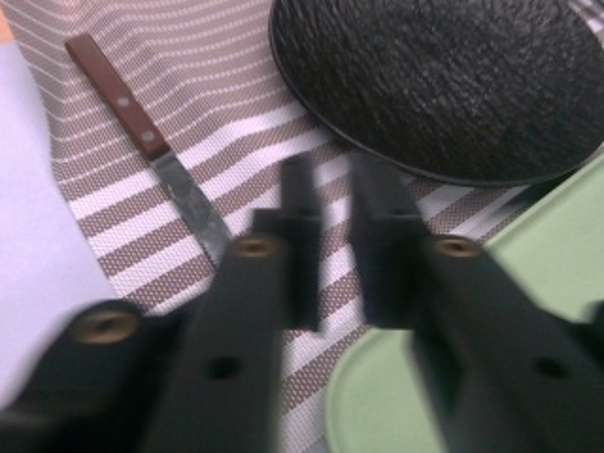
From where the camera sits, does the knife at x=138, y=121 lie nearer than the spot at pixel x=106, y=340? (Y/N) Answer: N
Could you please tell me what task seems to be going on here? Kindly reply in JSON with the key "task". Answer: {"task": "handling or arranging kitchen items on a table"}
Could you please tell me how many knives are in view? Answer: One knife
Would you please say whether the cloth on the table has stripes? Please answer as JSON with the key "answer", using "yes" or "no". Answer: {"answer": "yes"}
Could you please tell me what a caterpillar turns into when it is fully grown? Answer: A caterpillar turns into a butterfly or a moth.
